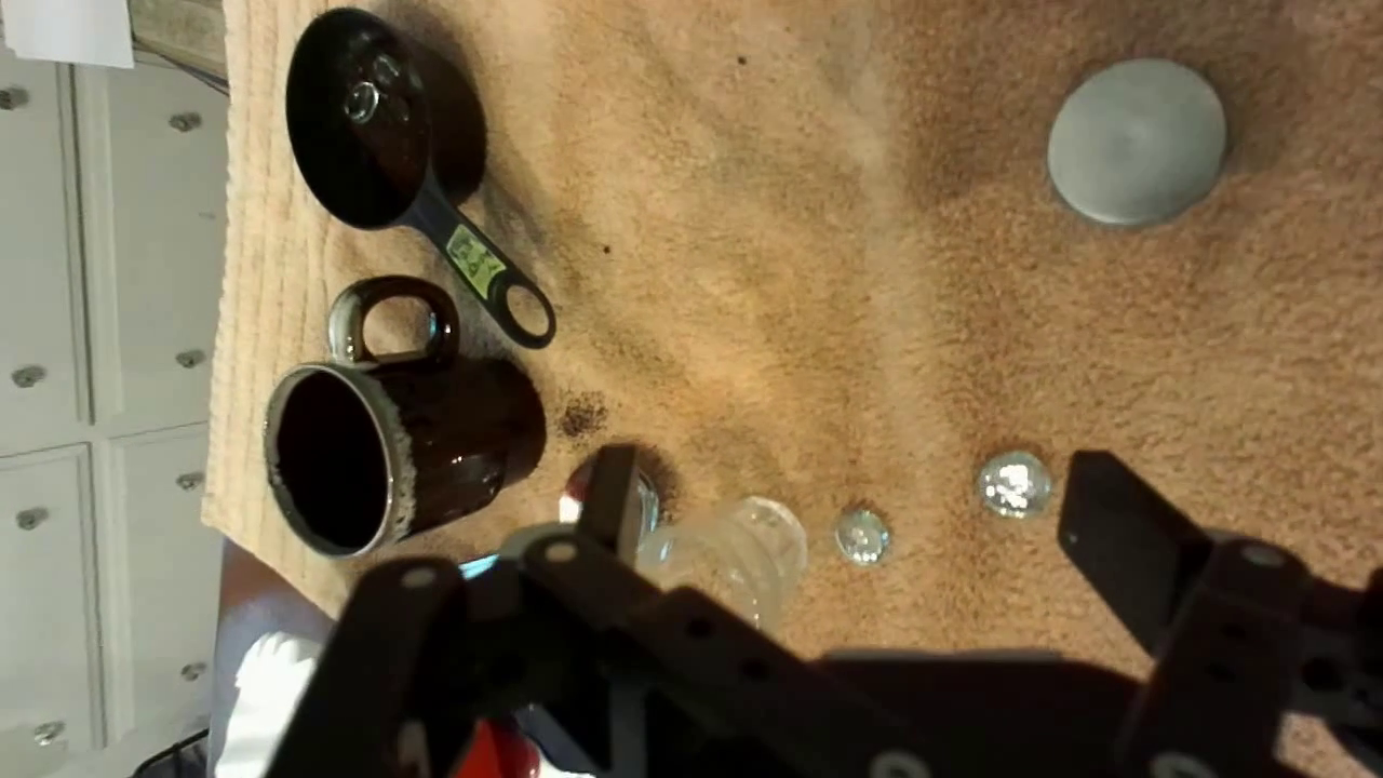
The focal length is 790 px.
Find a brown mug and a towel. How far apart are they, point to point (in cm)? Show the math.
Brown mug: pixel (405, 433), depth ~ 28.3 cm
Towel: pixel (851, 317), depth ~ 26.9 cm
Difference across the image ~ 16.2 cm
Depth difference = 28.3 - 26.9 = 1.4 cm
Total distance = sqrt(difference across the image**2 + depth difference**2) = sqrt(16.2**2 + 1.4**2) = 16.3 cm
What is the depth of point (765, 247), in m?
0.281
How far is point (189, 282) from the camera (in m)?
1.958
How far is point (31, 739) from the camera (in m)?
1.812
